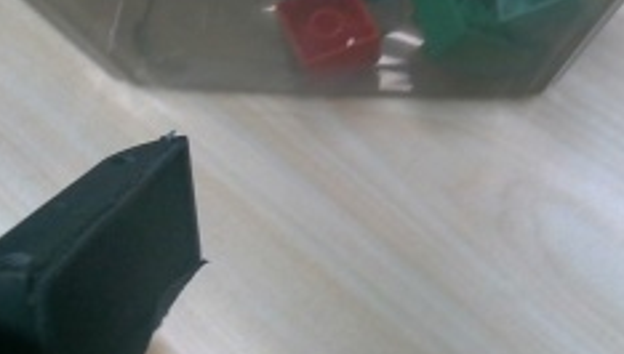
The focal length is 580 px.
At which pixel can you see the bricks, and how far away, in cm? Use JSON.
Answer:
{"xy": [329, 19], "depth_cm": 17.8}

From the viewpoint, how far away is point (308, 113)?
24.2 centimetres

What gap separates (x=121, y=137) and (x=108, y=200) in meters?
0.18

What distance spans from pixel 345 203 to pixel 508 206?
6.3 centimetres

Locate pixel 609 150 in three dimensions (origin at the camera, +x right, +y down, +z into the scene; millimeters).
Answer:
(121, -10, 220)

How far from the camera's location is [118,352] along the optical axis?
0.08m

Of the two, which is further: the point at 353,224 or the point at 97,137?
the point at 97,137

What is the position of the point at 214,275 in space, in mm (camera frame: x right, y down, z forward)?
(-34, 35, 223)

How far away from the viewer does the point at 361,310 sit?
0.21m

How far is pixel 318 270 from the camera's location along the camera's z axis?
0.718 feet

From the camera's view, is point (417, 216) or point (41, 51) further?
point (41, 51)

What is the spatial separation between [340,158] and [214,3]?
8.3 cm

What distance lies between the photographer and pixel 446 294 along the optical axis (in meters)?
0.21

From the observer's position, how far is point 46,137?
25.0 cm

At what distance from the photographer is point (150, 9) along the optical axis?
182 millimetres

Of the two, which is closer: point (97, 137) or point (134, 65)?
point (134, 65)

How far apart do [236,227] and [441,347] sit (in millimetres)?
87

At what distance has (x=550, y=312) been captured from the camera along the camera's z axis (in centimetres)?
20.3
